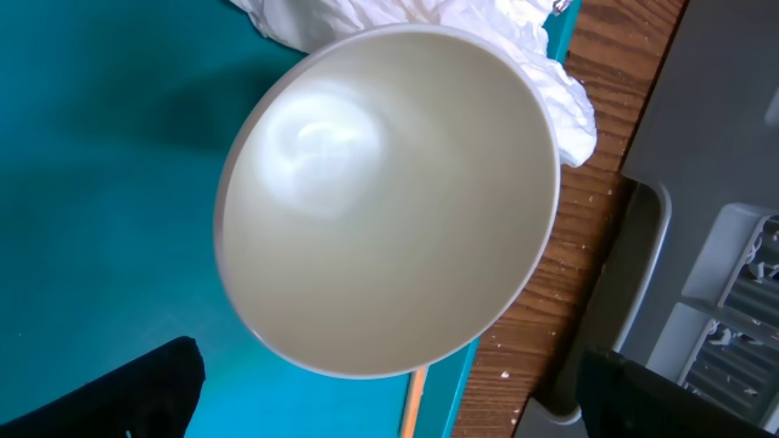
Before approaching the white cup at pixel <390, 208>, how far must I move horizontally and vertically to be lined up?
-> Right 0.1 cm, up 1.8 cm.
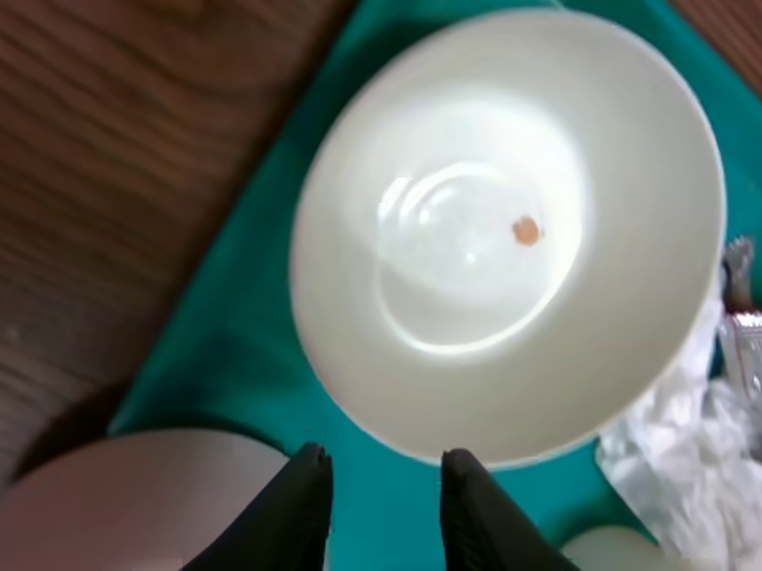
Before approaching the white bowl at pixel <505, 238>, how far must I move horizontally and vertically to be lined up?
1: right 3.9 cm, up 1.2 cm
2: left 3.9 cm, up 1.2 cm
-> 1
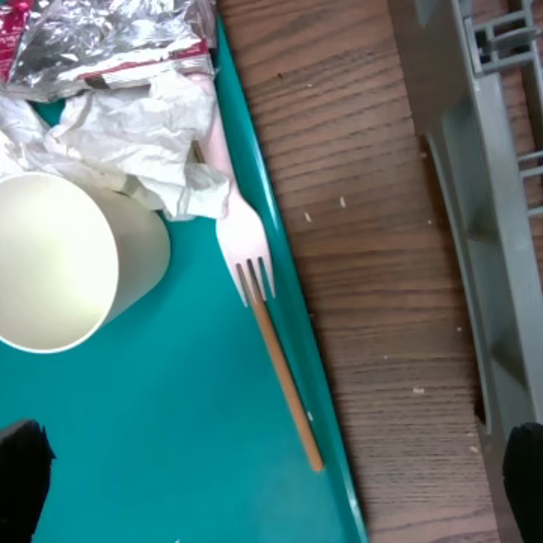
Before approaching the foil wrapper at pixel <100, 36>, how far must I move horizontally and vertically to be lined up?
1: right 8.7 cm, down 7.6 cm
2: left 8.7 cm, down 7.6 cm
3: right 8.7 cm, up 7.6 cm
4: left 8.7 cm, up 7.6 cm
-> 4
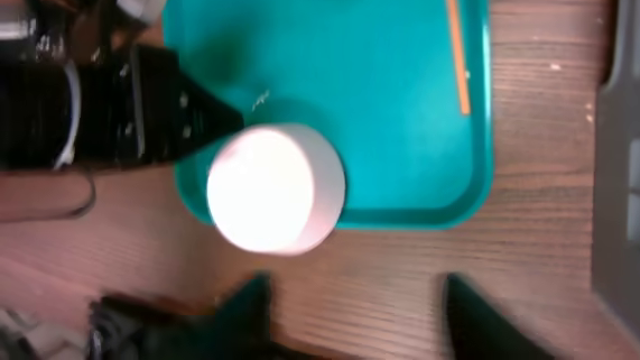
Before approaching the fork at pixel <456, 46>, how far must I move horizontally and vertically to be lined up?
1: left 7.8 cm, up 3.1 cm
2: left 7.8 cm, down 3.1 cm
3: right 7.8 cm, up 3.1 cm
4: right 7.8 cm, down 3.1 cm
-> 3
